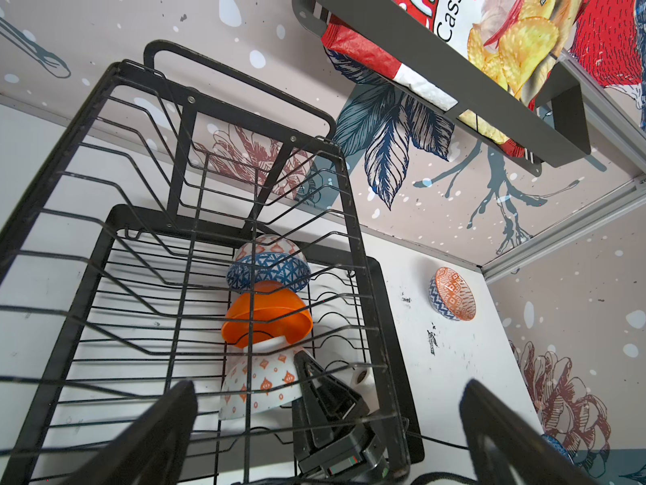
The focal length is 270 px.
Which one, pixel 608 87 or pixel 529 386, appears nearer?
pixel 608 87

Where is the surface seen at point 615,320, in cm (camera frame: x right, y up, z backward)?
(63.1, -15.7, -58.3)

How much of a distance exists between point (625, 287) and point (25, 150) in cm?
109.9

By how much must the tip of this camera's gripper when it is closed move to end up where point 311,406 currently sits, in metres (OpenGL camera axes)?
(-0.011, -0.091, -0.157)

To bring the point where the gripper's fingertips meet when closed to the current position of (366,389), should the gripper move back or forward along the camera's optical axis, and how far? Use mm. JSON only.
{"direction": "forward", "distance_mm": 229}

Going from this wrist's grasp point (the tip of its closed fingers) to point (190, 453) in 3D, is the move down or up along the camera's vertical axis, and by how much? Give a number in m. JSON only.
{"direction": "down", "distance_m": 0.155}

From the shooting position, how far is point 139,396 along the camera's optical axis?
0.291 metres

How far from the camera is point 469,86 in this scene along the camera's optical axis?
0.900 ft

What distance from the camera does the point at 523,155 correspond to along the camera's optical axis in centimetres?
34.6

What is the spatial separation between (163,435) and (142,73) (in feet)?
0.785

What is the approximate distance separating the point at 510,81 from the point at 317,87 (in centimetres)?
27.0

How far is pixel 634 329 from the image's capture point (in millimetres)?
554

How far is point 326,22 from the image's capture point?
10.00 inches

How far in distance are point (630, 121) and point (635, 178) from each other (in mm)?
217

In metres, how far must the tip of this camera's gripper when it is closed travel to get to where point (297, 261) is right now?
0.271

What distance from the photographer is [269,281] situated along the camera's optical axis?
14.27 inches

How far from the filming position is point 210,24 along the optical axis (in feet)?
1.211

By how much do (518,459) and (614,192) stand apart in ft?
2.747

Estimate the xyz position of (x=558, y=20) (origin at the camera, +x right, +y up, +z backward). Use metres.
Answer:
(0.245, 0.216, -0.275)

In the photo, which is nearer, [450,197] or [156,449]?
[156,449]

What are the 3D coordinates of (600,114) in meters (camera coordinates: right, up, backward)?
(0.450, 0.193, -0.431)

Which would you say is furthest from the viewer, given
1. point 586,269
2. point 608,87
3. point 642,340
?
point 586,269

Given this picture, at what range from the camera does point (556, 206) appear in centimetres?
65.7

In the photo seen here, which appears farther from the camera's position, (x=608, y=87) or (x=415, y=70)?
(x=608, y=87)

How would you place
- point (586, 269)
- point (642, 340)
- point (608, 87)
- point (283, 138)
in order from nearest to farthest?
point (283, 138)
point (608, 87)
point (642, 340)
point (586, 269)

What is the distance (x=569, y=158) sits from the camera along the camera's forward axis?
352 mm

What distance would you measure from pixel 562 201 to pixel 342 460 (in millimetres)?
746
